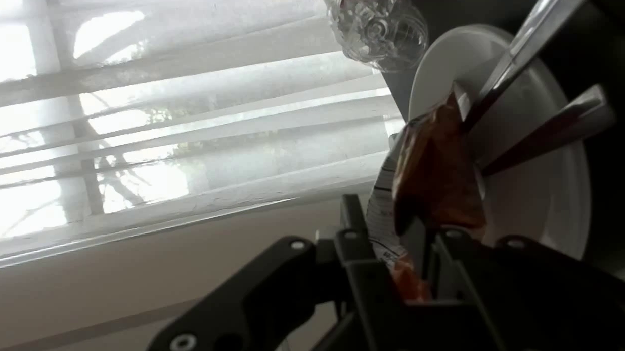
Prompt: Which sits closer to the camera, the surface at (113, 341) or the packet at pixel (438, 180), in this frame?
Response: packet at pixel (438, 180)

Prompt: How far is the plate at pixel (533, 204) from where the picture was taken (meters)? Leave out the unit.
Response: 0.19

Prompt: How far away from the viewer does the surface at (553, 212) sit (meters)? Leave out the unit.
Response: 0.17

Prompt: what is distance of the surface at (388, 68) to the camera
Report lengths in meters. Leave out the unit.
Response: 0.29

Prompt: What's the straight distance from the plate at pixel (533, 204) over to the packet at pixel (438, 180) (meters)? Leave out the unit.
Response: 0.06

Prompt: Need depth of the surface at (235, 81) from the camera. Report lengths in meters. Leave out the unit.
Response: 0.73

